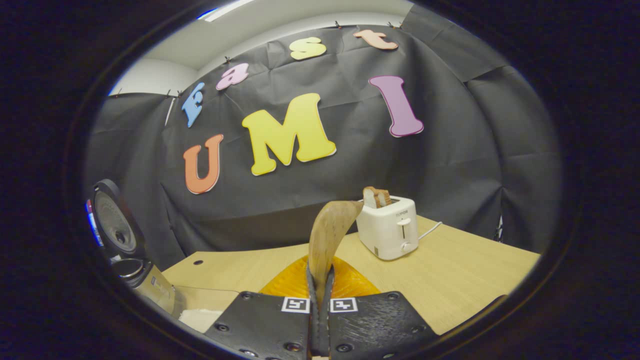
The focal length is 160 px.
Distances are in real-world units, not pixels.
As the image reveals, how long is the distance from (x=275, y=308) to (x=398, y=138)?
632 millimetres

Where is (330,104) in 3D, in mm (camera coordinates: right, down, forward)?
(44, -387, 539)

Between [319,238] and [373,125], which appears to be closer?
[319,238]

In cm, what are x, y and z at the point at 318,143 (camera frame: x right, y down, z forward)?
(-0.3, -20.6, 56.3)

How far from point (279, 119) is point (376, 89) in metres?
0.414

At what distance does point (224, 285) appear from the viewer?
0.373m

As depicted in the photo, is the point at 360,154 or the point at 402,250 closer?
the point at 402,250

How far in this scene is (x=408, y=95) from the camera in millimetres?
484

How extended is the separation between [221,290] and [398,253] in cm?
52.4

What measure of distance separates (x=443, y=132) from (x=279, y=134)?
67.9cm

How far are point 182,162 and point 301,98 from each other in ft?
2.549

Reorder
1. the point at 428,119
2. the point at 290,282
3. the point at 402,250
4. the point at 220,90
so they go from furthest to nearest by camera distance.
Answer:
the point at 220,90
the point at 428,119
the point at 402,250
the point at 290,282

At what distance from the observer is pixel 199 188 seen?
679mm

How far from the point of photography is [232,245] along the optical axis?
68.6 centimetres

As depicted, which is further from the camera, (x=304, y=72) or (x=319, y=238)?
(x=304, y=72)

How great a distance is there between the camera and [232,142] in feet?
2.059

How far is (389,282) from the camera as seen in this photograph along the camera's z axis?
294 mm

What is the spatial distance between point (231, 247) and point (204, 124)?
756 mm

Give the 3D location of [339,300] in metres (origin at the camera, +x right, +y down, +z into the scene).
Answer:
(0.010, 0.061, 0.066)

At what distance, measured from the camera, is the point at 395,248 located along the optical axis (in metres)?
0.367

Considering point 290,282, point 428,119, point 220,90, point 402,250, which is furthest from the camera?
point 220,90

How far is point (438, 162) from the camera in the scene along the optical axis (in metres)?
0.524

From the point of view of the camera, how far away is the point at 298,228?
24.50 inches
